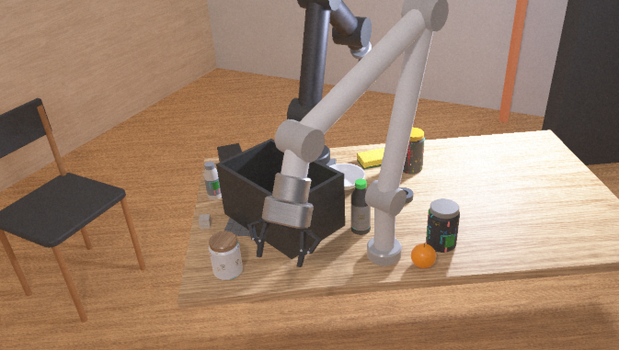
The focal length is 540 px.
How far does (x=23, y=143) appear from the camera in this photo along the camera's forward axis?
235.9 centimetres

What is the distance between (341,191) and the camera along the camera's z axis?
1.432 metres

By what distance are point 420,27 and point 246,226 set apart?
0.721 m

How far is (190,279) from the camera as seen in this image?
4.405 ft

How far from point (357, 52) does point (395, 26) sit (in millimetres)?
884

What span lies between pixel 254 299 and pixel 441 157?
2.739ft

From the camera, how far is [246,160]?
1.552 m

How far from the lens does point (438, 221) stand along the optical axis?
1.331 meters

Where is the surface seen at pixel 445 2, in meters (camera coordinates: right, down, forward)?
(0.280, -0.356, 1.124)

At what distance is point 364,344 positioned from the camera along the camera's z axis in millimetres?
2182

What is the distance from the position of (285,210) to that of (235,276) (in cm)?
37.5

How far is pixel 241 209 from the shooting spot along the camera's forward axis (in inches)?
58.59

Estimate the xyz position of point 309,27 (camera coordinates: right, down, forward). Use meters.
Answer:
(0.000, -0.445, 1.633)

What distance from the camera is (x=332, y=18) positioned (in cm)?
171.6

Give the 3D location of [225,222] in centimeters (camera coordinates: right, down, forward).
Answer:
(-24.1, 13.8, 154.2)

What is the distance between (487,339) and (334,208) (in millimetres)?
1142

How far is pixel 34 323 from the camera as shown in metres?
2.374

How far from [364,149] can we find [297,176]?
864mm
